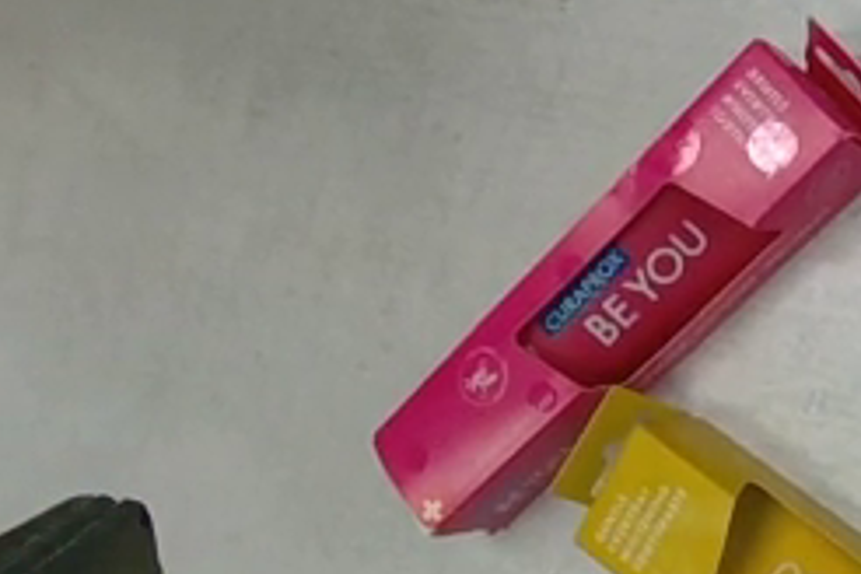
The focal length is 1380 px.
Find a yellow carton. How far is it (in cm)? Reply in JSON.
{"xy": [722, 544], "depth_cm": 34.6}
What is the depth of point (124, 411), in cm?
50.9
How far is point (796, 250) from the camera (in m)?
0.37
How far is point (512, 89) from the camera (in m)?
0.43
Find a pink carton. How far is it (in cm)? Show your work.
Pixel: (778, 148)
Opposite edges: (413, 510), (859, 64)
Size in the image = √((859 − 413)² + (510 − 64)²) = 631 px
Physical size ≈ 17.1 cm
Depth = focal length × physical size ÷ size in the image = 1380 × 17.1 ÷ 631 = 37.4 cm
